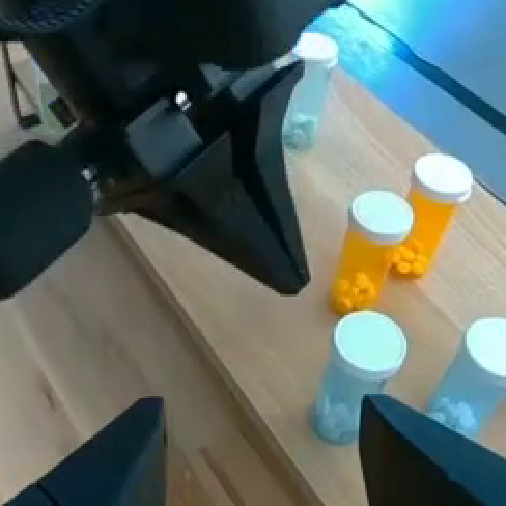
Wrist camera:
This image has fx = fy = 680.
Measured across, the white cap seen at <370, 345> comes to three centimetres.
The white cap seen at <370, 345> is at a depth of twenty-four centimetres.
